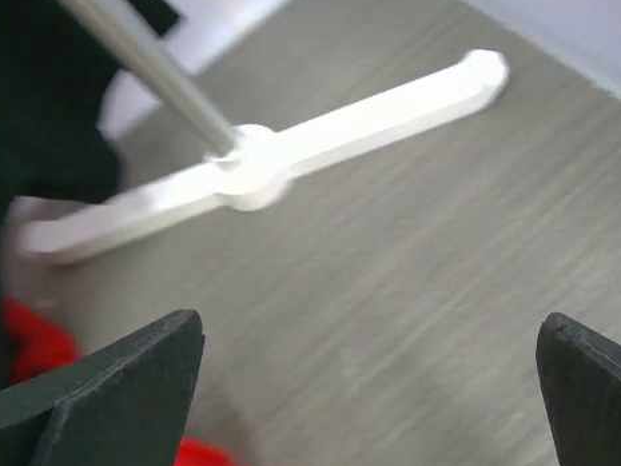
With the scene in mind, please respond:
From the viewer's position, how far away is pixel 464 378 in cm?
30.0

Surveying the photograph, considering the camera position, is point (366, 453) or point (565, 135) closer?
point (366, 453)

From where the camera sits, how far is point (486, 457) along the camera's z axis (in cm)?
27.7

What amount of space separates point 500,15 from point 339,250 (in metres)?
0.225

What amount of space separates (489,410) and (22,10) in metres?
0.312

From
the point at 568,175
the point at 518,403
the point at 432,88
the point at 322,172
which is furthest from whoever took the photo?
the point at 322,172

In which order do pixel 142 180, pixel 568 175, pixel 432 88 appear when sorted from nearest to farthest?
pixel 568 175 < pixel 432 88 < pixel 142 180

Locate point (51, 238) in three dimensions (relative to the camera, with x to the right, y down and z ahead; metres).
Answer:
(-0.193, 0.005, 0.459)

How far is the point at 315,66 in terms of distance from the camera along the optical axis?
1.552ft

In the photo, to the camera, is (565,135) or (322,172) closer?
(565,135)

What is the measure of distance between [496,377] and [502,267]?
6.4 cm

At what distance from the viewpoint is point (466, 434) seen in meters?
0.286

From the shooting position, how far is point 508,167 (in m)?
0.352

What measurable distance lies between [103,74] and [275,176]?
4.81 inches

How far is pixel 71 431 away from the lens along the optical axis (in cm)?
9.1

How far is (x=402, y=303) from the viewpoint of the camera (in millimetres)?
336

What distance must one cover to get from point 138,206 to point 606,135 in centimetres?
32.5

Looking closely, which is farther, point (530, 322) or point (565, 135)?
point (565, 135)

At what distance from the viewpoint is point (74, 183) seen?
35.4 centimetres

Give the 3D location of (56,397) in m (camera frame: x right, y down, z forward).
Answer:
(-0.039, 0.025, 0.092)

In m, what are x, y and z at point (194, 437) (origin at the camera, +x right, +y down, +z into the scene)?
(-0.068, 0.122, 0.349)

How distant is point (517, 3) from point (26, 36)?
0.321 metres

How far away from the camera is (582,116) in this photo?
1.141ft
